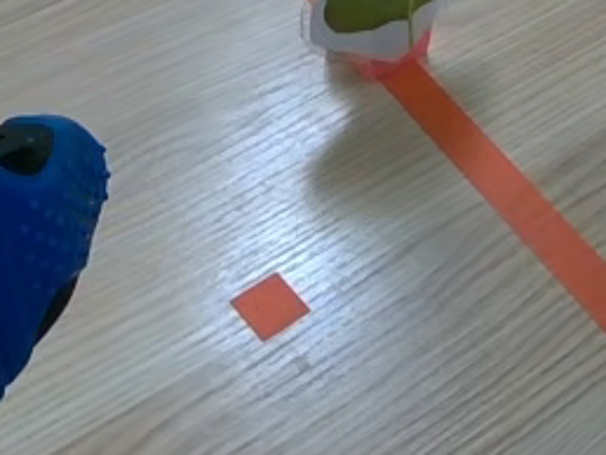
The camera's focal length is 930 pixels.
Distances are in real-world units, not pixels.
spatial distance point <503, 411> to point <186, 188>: 140 mm
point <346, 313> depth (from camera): 326 mm
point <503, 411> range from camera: 308 mm
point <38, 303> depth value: 106 mm
